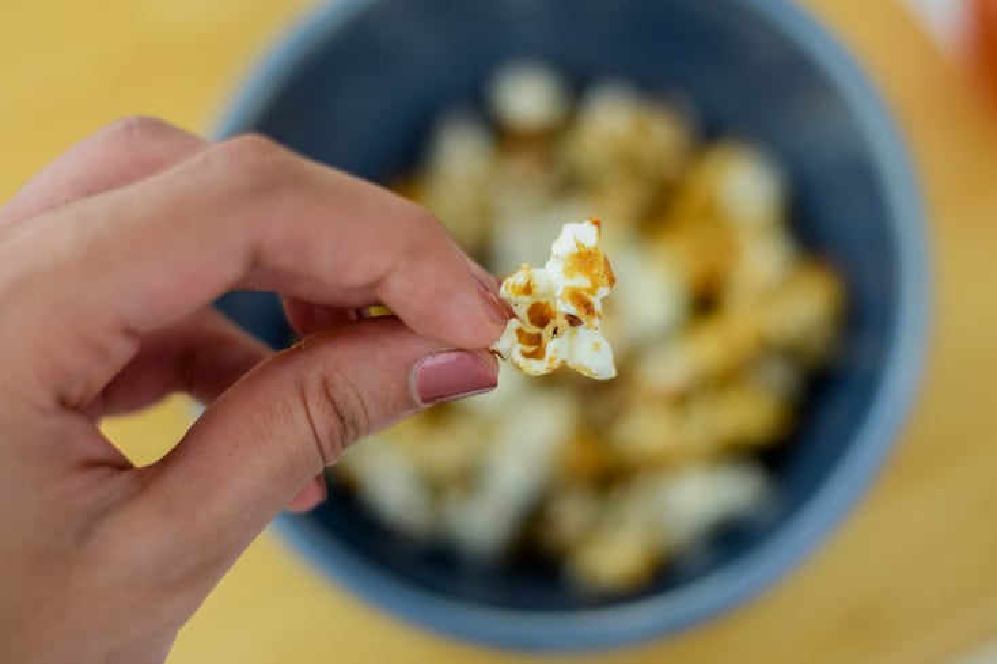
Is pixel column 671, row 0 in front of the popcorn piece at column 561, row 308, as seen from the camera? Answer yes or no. no
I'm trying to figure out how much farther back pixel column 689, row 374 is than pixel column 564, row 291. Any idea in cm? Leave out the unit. 13.4
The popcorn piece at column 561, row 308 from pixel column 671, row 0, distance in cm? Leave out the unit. 14.3
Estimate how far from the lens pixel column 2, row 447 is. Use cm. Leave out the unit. 26.0
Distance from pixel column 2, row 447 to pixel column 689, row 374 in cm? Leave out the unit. 20.6
